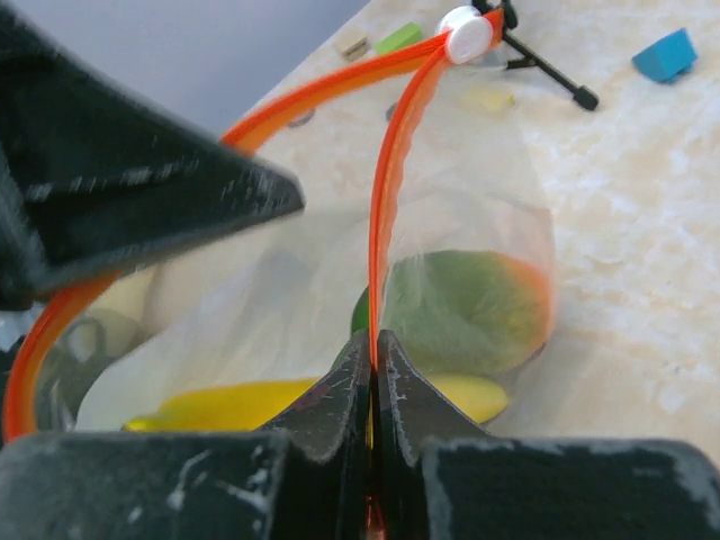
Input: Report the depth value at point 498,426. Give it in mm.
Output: Around 310mm.
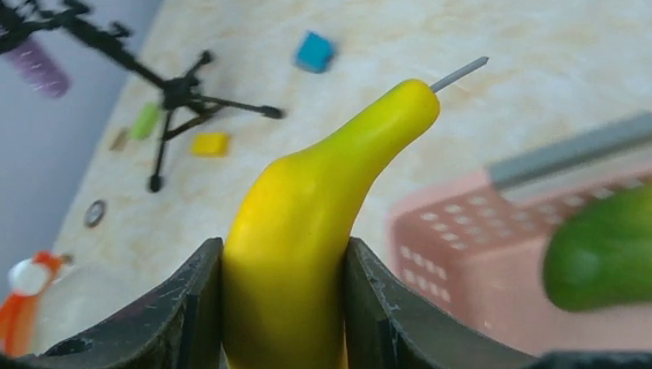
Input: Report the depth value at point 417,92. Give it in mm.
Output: Around 128mm.
